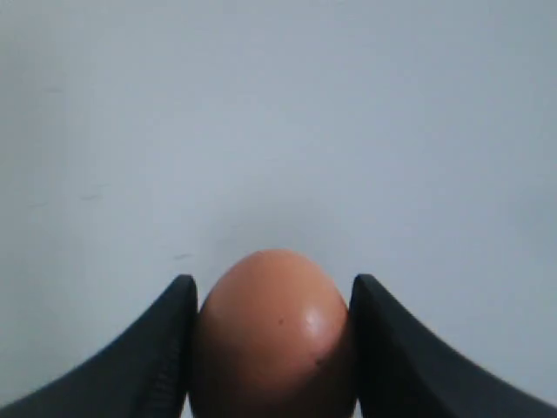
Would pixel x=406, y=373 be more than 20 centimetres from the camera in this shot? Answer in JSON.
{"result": false}
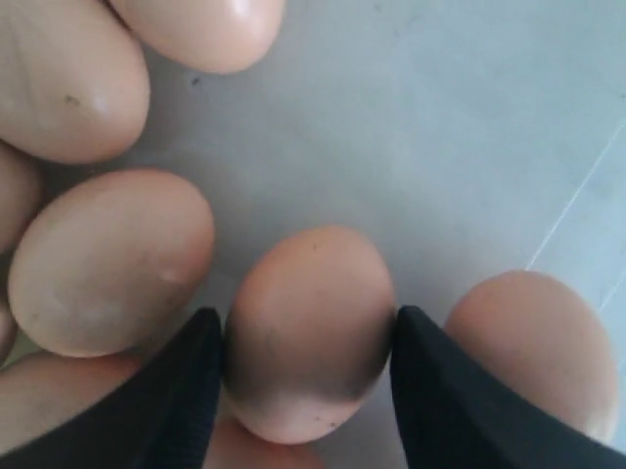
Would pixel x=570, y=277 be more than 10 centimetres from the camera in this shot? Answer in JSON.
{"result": true}
